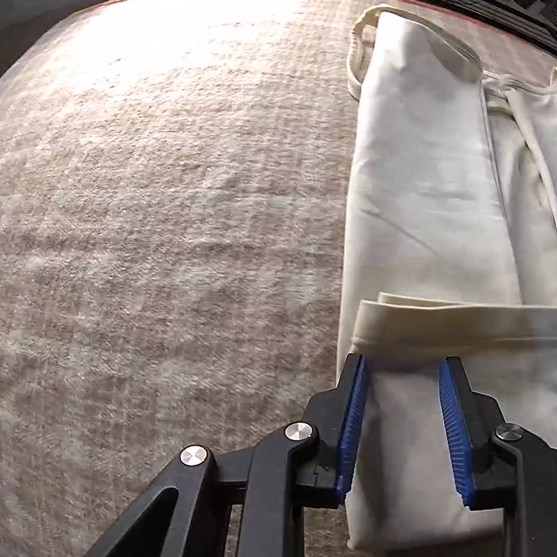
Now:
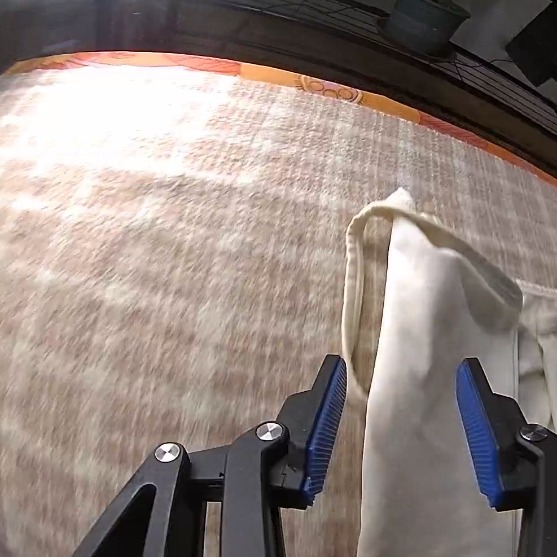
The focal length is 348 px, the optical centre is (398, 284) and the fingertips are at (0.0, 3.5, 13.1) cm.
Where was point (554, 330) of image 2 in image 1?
[515, 92]
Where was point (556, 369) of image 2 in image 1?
[523, 117]
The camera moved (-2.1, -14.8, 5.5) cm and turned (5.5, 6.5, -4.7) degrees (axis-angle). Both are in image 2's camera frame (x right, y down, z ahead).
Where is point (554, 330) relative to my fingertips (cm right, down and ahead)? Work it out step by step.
Match in image 1: (515, 92)
Lens distortion: too large to triangulate
Depth: about 19.9 cm
Right of the camera: about 9.7 cm
Down from the camera: about 2.8 cm
From the fingertips = (right, down, depth) - fingertips = (9.7, 2.8, 19.9) - (0.0, 3.5, 13.1) = (9.7, -0.7, 6.8) cm
Would the fingertips close on that exact spot? no
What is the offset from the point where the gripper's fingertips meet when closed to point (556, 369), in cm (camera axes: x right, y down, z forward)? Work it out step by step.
Match in image 1: (523, 117)
Lens distortion: too large to triangulate
Depth: about 18.4 cm
Right of the camera: about 9.3 cm
Down from the camera: about 5.0 cm
From the fingertips = (right, down, depth) - fingertips = (9.3, 5.0, 18.4) - (0.0, 3.5, 13.1) = (9.3, 1.5, 5.3) cm
Would the fingertips close on that exact spot? no
